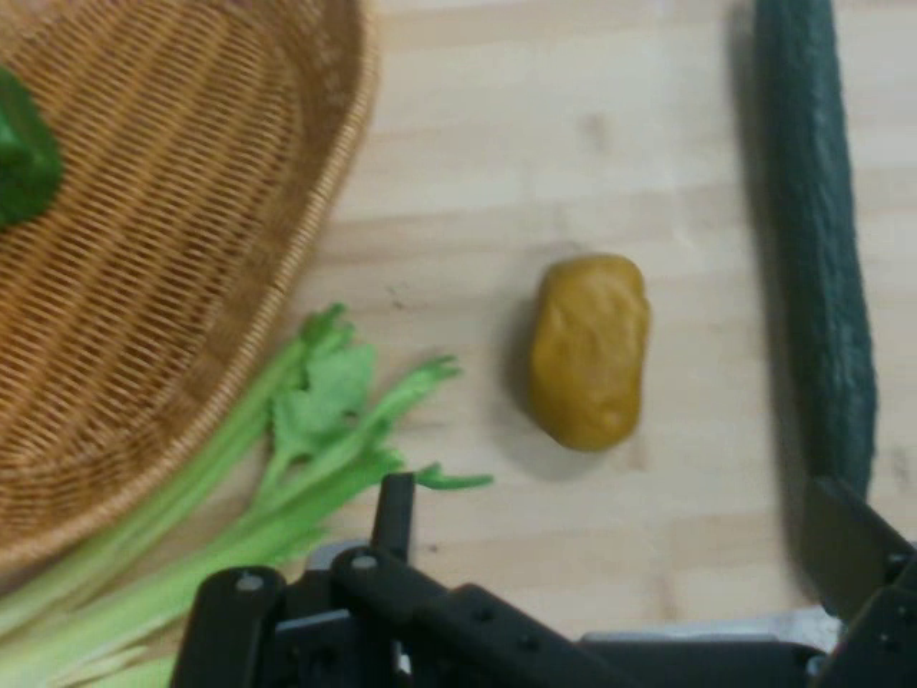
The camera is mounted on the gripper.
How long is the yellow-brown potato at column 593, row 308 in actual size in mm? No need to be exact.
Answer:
88 mm
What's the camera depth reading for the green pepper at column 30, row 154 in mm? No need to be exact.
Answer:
402 mm
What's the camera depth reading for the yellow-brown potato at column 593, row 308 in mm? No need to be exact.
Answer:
383 mm
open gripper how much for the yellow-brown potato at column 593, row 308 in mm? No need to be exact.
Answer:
50 mm
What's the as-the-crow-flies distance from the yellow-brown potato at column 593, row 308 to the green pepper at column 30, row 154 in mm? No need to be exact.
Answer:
267 mm
